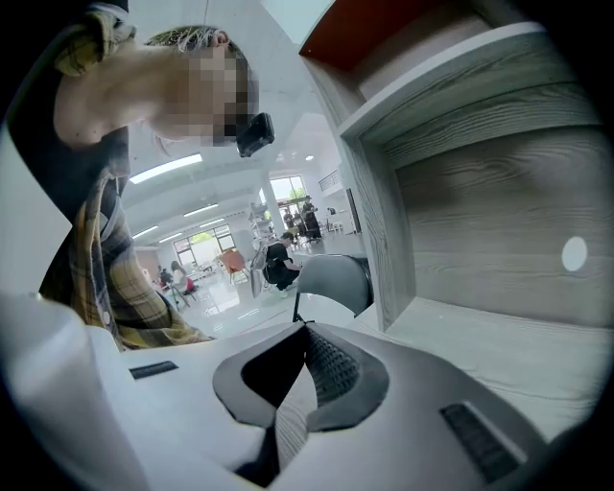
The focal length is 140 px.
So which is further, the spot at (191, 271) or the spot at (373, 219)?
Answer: spot at (191, 271)
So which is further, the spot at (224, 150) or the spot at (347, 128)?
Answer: spot at (224, 150)
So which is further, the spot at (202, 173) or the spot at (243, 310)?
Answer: spot at (202, 173)
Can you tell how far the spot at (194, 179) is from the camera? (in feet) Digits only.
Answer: 8.0
